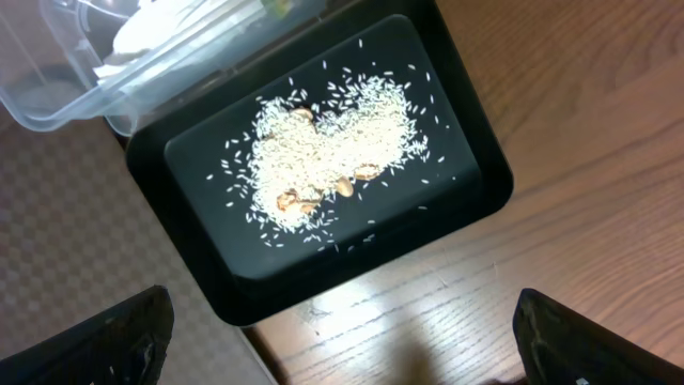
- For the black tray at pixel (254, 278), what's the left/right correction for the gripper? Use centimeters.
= 8.2 to the left
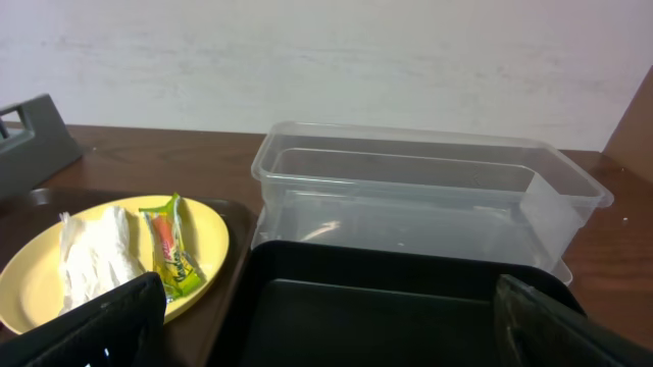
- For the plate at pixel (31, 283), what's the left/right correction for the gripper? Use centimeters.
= 25.4 to the left
